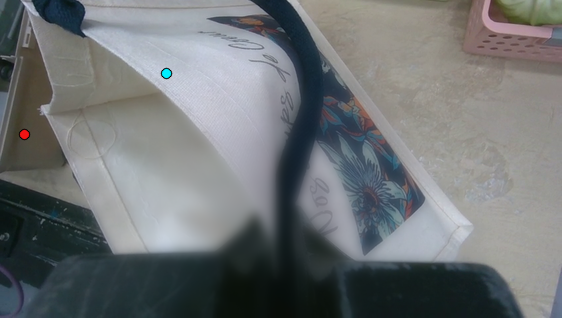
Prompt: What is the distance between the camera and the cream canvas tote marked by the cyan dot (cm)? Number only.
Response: 11.6

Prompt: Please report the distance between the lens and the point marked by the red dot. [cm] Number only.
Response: 40.6

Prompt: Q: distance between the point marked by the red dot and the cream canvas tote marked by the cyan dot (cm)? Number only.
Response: 43.7

